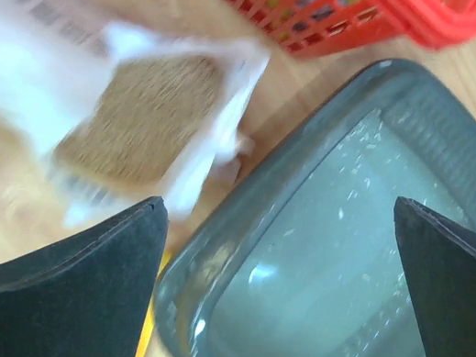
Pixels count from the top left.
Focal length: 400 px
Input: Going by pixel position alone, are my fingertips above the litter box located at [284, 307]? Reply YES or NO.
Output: YES
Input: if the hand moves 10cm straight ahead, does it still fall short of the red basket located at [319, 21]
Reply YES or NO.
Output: YES
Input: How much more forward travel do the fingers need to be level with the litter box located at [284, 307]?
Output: 0.064m
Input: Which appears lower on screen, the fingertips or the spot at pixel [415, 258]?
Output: the spot at pixel [415, 258]
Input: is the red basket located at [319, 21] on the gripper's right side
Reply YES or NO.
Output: YES
